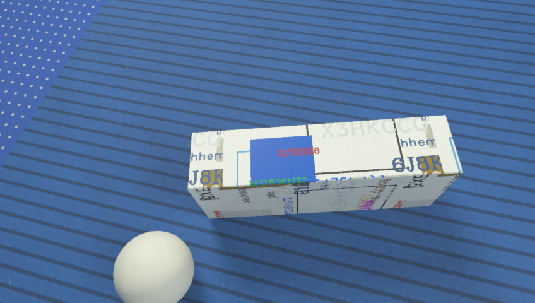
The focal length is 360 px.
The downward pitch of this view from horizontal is 63 deg.
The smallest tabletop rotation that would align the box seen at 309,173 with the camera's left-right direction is 2 deg.
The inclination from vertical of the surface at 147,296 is 42 deg.
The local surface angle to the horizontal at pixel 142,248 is 23 deg.
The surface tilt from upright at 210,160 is 90 deg.
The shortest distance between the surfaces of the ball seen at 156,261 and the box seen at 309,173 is 28 mm.
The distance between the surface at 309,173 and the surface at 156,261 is 119 mm.
